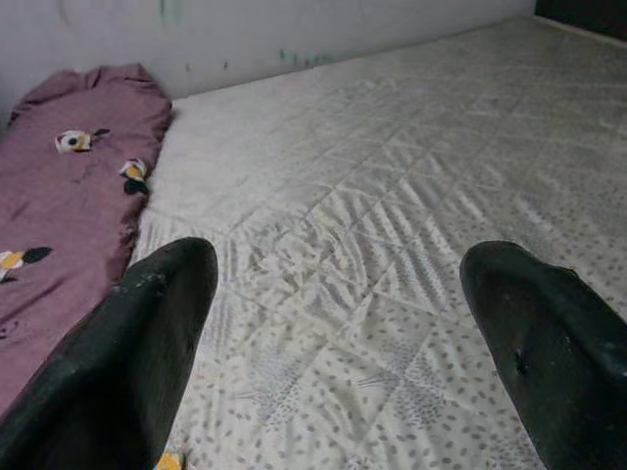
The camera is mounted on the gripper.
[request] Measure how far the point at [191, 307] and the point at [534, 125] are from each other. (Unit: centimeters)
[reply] 86.8cm
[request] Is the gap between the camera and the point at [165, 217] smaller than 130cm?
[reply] Yep
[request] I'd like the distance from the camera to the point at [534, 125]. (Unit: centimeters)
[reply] 78.3cm
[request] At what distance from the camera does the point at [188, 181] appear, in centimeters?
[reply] 85.3cm
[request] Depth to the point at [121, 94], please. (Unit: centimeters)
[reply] 111.0cm
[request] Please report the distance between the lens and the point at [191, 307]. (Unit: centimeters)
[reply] 8.8cm
